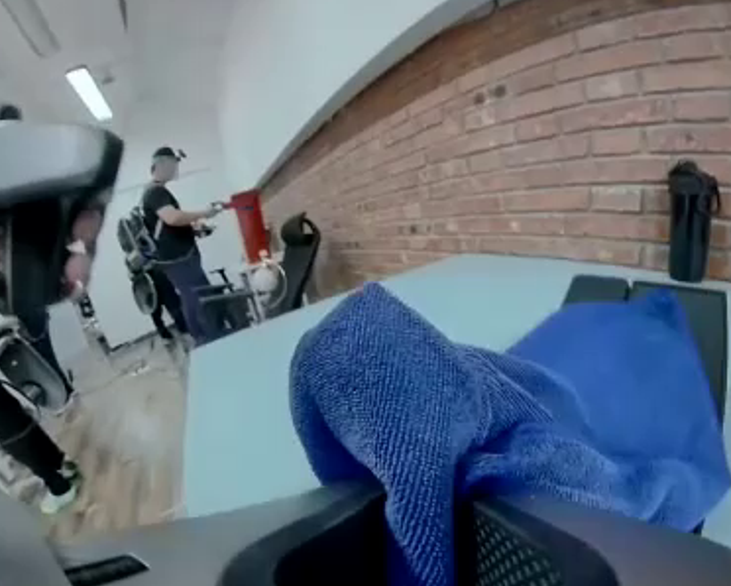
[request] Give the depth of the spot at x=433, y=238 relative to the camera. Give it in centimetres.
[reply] 104.9 cm
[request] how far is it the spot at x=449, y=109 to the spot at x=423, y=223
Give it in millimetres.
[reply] 403 mm
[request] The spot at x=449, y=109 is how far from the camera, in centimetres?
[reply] 80.8 cm
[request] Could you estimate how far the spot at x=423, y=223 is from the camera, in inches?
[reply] 42.3 in
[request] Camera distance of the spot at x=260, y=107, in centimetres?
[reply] 200.3 cm
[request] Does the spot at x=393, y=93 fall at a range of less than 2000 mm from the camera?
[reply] yes
